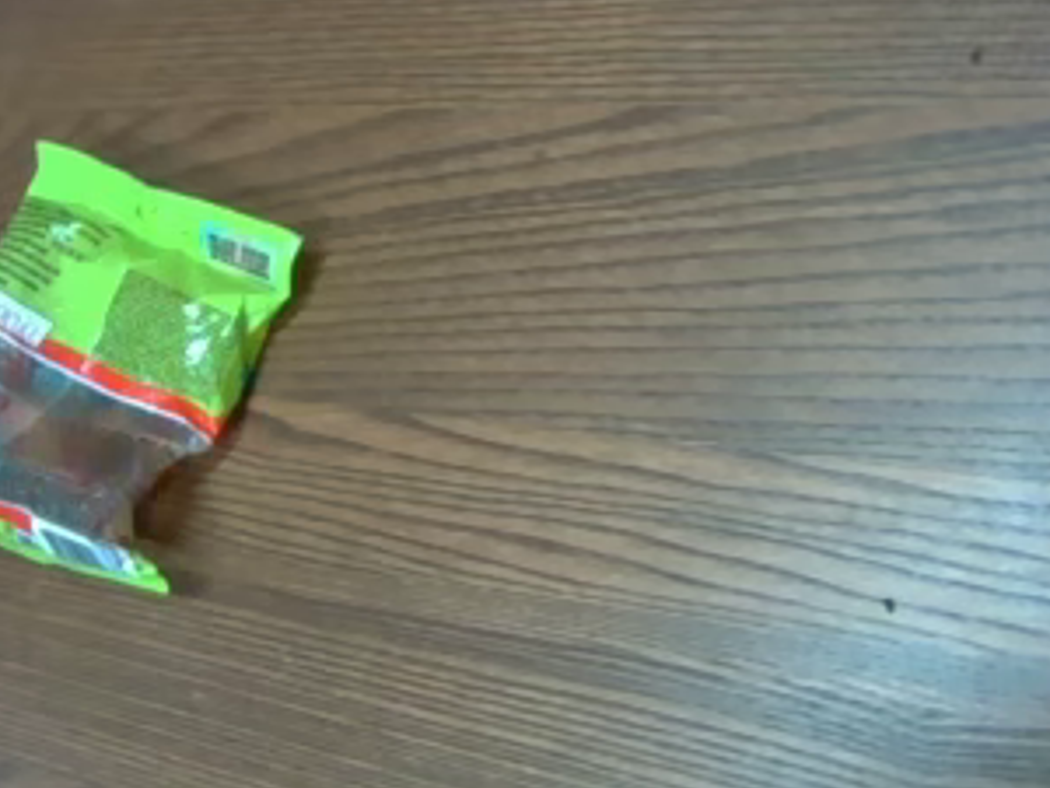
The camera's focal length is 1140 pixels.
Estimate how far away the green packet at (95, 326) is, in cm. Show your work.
Actual size ≈ 15.5 cm
Opposite edges: (5, 544), (152, 191)
Apparent size = √((152 − 5)² + (544 − 191)²) = 382 px
Depth = focal length × actual size / apparent size = 1140 × 15.5 / 382 = 46.3 cm
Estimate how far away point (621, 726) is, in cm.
38.1
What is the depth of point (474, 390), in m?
0.418
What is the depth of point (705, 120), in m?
0.401
